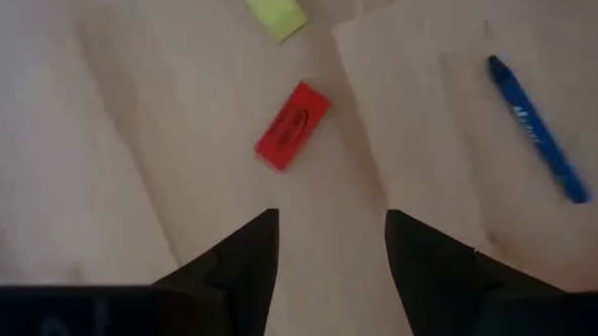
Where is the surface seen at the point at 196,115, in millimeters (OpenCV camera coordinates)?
(-61, -31, 196)

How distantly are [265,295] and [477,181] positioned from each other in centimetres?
14.6

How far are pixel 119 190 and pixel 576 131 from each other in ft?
0.89

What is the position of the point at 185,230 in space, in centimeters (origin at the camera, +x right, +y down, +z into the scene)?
(-7.3, 4.0, 21.1)

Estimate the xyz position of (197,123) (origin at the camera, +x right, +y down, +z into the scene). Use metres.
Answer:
(-0.061, -0.027, 0.197)

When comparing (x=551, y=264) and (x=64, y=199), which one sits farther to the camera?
(x=64, y=199)

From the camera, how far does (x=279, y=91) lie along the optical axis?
0.19 m

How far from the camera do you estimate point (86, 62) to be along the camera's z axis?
0.20m

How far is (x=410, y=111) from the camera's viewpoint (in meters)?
0.18

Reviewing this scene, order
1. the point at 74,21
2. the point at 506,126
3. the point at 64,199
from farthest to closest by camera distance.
1. the point at 64,199
2. the point at 74,21
3. the point at 506,126

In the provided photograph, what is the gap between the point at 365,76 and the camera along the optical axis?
0.584 feet

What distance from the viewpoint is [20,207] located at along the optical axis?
0.23 m

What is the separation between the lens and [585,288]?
180 millimetres

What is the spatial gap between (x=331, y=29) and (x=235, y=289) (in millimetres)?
155

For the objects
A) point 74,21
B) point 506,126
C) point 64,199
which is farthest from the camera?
point 64,199

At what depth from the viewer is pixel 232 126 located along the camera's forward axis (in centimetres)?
19.4

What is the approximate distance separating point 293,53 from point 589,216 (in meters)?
0.19

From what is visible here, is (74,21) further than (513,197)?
Yes

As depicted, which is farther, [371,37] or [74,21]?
[74,21]

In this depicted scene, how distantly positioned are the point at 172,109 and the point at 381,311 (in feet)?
0.59

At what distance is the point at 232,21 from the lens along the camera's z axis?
183mm

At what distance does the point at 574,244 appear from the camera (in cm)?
17.7

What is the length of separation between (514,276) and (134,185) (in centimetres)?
21.0
